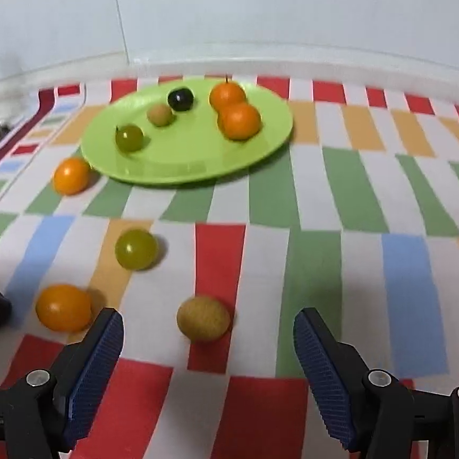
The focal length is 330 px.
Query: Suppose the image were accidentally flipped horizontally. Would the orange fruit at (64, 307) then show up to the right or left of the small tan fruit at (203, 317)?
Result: Right.
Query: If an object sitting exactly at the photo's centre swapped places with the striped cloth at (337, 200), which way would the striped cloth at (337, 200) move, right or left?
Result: Left.
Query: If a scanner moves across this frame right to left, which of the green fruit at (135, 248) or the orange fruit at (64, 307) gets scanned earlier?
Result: The green fruit.
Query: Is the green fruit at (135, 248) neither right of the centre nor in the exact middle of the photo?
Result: Yes.
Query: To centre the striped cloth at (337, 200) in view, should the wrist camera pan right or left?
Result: Right.
